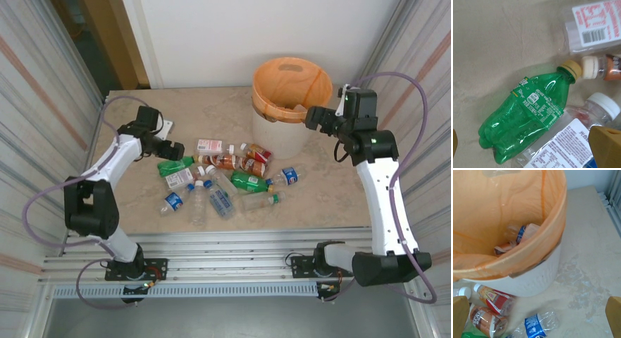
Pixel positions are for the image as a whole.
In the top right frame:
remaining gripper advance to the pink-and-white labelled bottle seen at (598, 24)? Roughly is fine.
11 cm

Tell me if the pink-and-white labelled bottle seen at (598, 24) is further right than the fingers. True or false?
true

